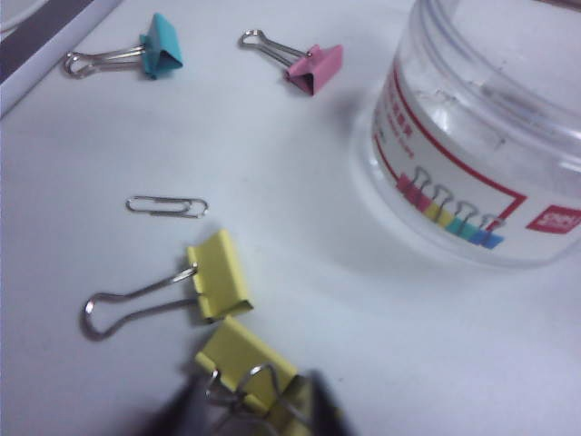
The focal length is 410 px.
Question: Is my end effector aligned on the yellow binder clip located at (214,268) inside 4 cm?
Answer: yes

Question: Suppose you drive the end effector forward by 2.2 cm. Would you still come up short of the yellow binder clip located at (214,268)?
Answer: yes

